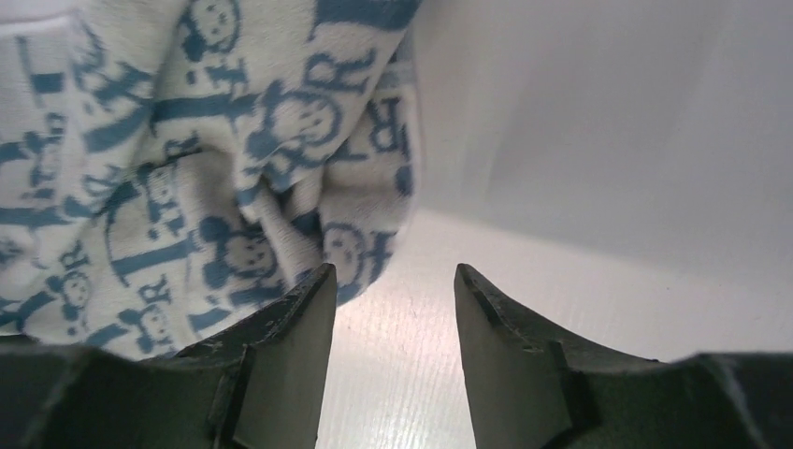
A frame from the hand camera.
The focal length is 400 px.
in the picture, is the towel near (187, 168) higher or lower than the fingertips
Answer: higher
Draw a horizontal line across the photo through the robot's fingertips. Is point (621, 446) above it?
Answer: no
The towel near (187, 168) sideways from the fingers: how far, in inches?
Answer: 3.8 in to the left
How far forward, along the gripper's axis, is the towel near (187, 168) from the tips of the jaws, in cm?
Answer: 5.5 cm
